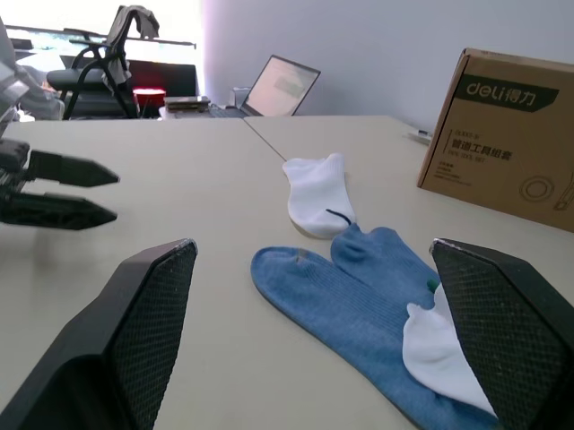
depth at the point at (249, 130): 655 mm
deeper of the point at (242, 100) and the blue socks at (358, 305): The point at (242, 100)
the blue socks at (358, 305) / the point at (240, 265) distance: 109 mm
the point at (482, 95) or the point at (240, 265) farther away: The point at (482, 95)
